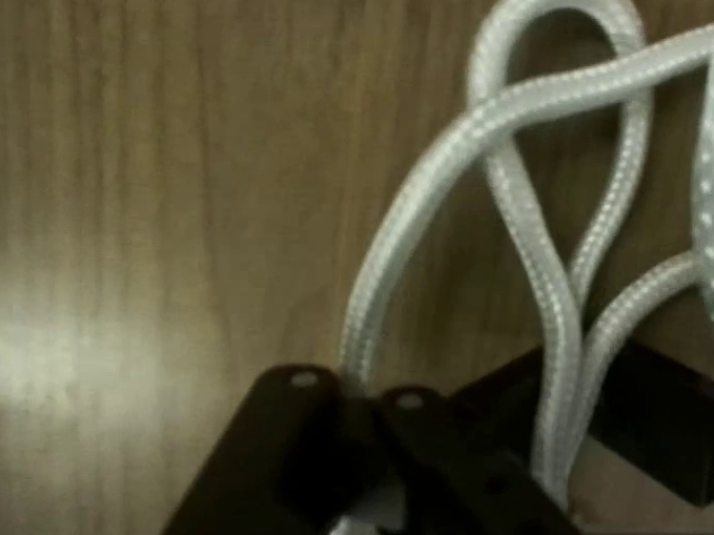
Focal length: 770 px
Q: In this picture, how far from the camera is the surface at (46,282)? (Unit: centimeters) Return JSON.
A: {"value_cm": 16.7}
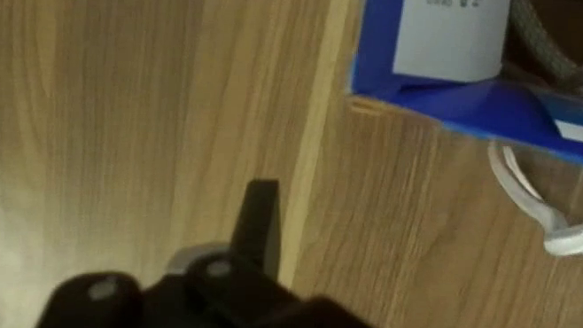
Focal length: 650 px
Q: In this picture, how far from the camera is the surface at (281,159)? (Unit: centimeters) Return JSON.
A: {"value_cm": 40.9}
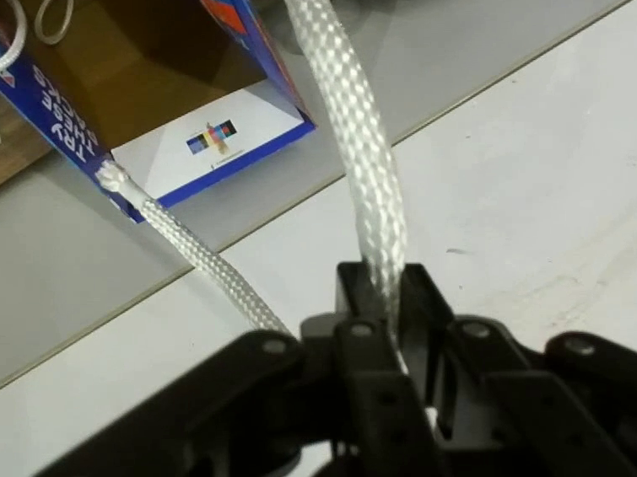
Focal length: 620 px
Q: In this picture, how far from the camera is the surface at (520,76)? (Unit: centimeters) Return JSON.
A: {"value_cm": 53.5}
